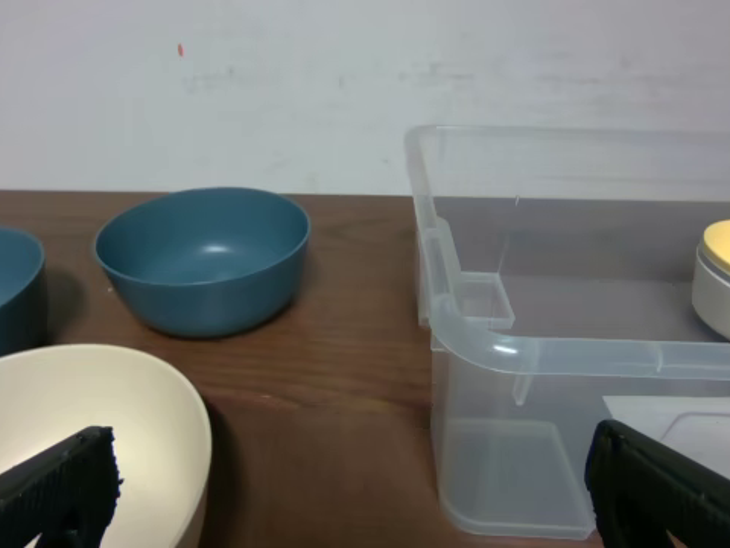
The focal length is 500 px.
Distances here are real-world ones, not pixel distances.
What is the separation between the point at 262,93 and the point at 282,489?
432 mm

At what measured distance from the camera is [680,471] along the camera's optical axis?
0.070 m

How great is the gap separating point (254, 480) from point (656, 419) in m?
0.198

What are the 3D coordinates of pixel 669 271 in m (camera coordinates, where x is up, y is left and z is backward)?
(0.002, -0.265, -0.440)

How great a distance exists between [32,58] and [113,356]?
45.6 centimetres

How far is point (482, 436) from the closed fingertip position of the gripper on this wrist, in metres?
0.127

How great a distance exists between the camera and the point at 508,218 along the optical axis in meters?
0.417

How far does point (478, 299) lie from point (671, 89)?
35.0 cm

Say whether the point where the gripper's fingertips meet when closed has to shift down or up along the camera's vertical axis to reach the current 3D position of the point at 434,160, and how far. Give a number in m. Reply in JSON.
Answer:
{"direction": "up", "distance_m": 0.123}

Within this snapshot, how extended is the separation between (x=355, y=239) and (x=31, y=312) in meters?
0.296

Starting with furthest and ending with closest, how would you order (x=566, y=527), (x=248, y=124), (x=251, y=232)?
1. (x=248, y=124)
2. (x=251, y=232)
3. (x=566, y=527)

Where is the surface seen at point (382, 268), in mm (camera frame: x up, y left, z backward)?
(5, -16, -464)

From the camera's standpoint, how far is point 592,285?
439mm

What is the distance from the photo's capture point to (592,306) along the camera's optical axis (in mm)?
413

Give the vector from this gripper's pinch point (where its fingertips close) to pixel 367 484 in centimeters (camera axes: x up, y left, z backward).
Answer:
(-8.2, -0.6, -17.5)

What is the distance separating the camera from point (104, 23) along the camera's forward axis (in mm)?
511

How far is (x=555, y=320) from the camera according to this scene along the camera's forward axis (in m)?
0.396

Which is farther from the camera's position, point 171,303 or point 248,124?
point 248,124

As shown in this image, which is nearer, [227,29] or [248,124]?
[227,29]

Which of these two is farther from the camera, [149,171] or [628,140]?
[149,171]

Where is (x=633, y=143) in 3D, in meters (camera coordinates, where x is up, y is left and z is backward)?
(0.100, -0.206, -0.387)

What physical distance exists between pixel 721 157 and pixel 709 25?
0.703 ft

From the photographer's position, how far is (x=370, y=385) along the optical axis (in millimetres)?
335

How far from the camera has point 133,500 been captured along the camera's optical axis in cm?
25.0

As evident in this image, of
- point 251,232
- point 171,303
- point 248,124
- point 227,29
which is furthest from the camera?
point 248,124

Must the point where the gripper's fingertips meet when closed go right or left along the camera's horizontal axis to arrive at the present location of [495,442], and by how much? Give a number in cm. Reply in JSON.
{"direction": "right", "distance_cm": 5.9}

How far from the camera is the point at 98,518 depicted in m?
0.086
